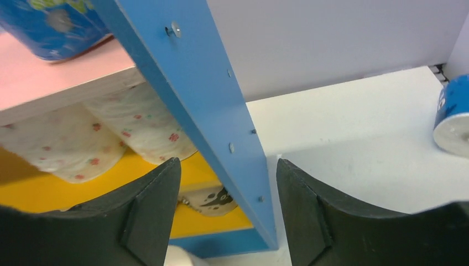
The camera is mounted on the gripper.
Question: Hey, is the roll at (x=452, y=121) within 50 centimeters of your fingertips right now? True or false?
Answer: true

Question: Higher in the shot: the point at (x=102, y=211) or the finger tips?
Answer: the finger tips

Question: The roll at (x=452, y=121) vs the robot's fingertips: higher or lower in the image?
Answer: higher

